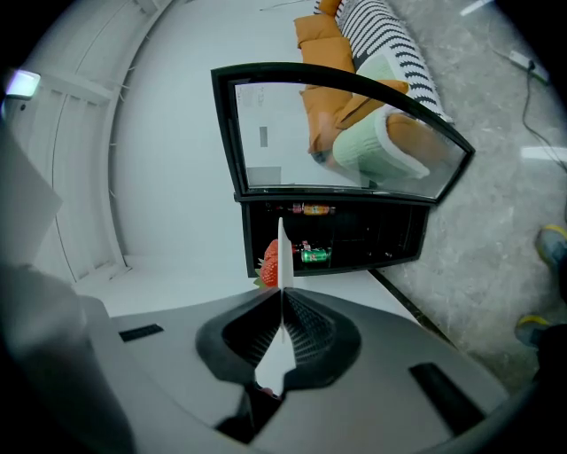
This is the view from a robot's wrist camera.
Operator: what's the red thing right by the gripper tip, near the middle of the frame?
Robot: a strawberry
Operator: In this picture, how far from the camera is the surface at (174, 232) in cm? Just the number.
Robot: 103.7
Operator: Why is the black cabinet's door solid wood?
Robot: It isn't wood, the door is a clear glass panel in a black frame.
Operator: What's the additional depth of the surface at (313, 191) compared with the surface at (334, 317) in cm? Just the number.
Robot: 39.2
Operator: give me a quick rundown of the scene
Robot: A gripper with ribbed black fingers is in front of a black glass-door fridge that's standing open with a few drinks inside. A strawberry is at the gripper tip. Around it there's a white wall, a grey floor, orange cushioned seating with a black and white patterned fabric, and someone's shoes at the edge.
Operator: Can you tell me whether the surface at (381, 176) or the surface at (231, 230) is closer to the camera?
Robot: surface at (381, 176)
Operator: From the camera's point of view, is the strawberry located at (270, 262) or the fridge located at (372, 235) farther away?
Robot: fridge
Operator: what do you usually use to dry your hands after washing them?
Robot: a towel
